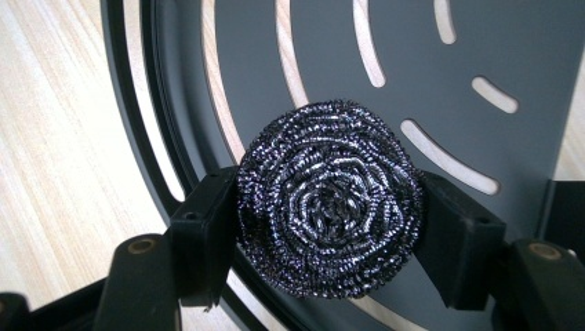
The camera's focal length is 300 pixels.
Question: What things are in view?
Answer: Scourer, slotted tray, gripper, wooden surface

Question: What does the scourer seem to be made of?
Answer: It seems to be made of coiled metal strands.

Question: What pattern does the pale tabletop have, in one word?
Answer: Woodgrain

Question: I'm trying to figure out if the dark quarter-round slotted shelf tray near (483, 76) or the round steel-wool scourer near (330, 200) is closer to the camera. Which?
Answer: round steel-wool scourer

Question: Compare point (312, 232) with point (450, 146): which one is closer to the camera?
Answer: point (312, 232)

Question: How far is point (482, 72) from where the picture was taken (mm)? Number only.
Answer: 148

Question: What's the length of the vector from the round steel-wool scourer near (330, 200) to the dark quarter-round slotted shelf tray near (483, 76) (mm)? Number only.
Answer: 126

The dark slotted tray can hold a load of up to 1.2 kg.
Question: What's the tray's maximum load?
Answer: The tray can hold up to 1.2 kg.

